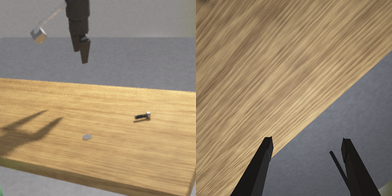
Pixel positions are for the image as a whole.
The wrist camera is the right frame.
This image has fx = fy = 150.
> What's the 3D distance the spot at 276,58 to the spot at 307,111, in inches? No need to be exact.
5 inches
> What's the 3D distance the spot at 202,46 to the spot at 242,2, in inches? No need to be exact.
3 inches
> What's the 3D distance the spot at 364,146 to the spot at 302,9, in inches? No need to be exact.
94 inches
> i need the depth for the spot at 276,58
I need it in inches. No need to be exact.
10 inches
> Which of the two, the spot at 202,46 or the spot at 364,146, is further from the camera?
The spot at 364,146
> depth check: the spot at 307,111 vs the spot at 302,9, which is farther
The spot at 307,111
